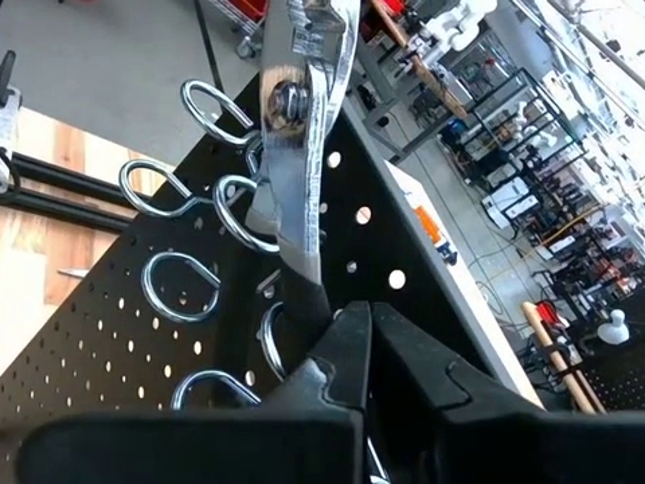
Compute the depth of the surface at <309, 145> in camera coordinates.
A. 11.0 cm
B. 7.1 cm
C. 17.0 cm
A
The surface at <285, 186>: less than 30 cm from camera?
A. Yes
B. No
A
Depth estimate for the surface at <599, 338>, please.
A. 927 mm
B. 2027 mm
B
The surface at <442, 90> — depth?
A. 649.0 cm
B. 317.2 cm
B
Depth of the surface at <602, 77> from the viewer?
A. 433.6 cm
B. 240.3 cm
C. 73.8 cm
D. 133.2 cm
A
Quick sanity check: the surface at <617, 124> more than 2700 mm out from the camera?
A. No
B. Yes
B
